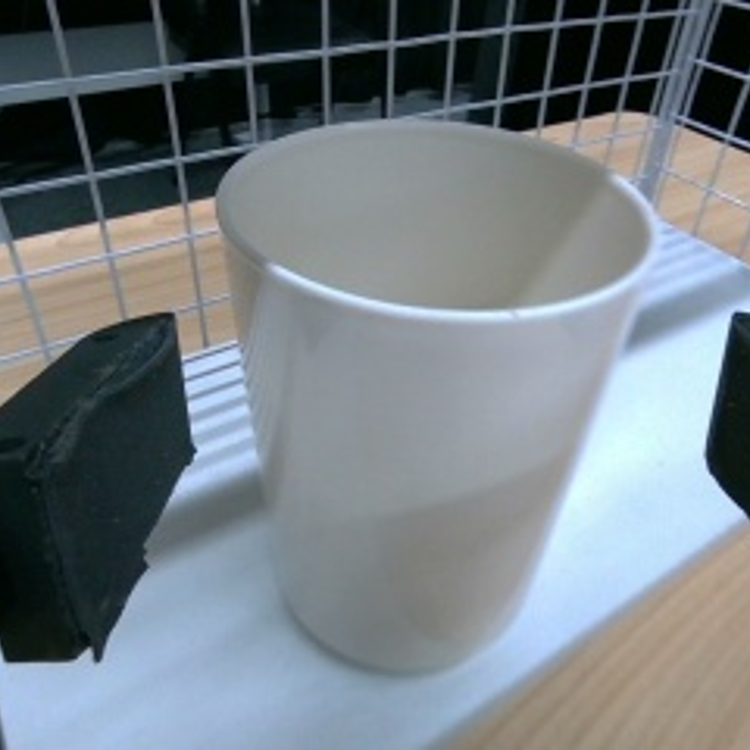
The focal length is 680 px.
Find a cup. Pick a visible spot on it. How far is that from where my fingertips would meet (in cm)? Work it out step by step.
Where the fingertips would meet: at (436, 346), depth: about 10.8 cm
Cup: at (442, 245), depth: about 15.0 cm
Forward = object depth - fingertip depth = 15.0 - 10.8 = 4.2 cm
Right of the fingertips: about 0.3 cm
Down from the fingertips: about -2.4 cm
Distance = sqrt(forward^2 + right^2 + down^2) = sqrt(4.2^2 + 0.3^2 + (-2.4)^2) = 4.8 cm
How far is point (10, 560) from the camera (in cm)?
7.0
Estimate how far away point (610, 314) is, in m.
0.096
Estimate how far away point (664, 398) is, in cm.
23.8
